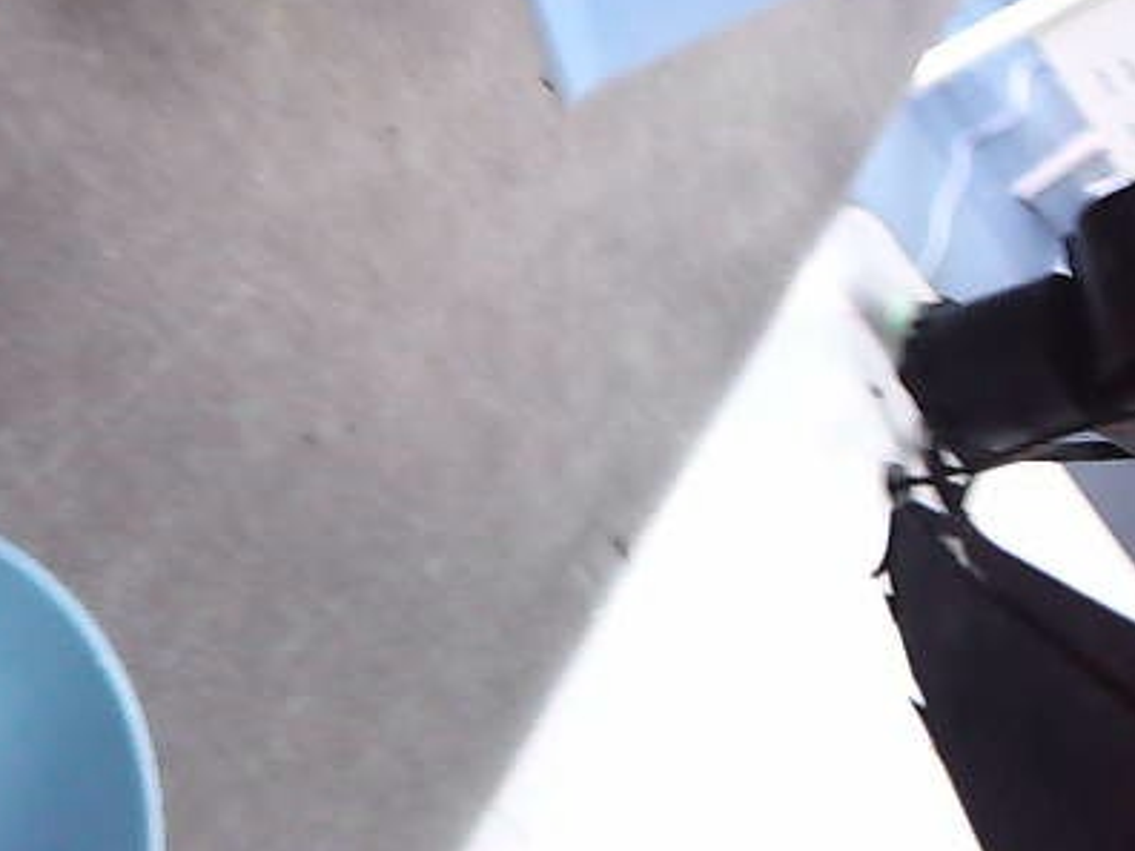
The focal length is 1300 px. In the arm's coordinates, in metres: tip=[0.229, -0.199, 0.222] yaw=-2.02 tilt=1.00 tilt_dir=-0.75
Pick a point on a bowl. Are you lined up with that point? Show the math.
Bowl: pixel (4, 755)
Where the gripper would land if it went straight down: (35, 833)
Error right in the picture ≈ -0.007 m
Error up in the picture ≈ 0.015 m
Picture right, in the arm's axes = (cos(yaw), sin(yaw)) = (cos(-2.02), sin(-2.02)) = (-0.434, -0.901)
Picture up, in the arm's axes = (-sin(yaw), cos(yaw)) = (0.901, -0.434)
Move = error right · picture right + error up · picture up = -0.007 · (-0.434, -0.901) + 0.015 · (0.901, -0.434) = (0.017, 0.000) m
Target = tip + move = (0.229, -0.199) + (0.017, 0.000) = (0.246, -0.199) m
Distance to move = √(0.017² + 0.000²) = 0.017 m
Lined up (within 0.02 m)? 0.017 < 0.02, so yes
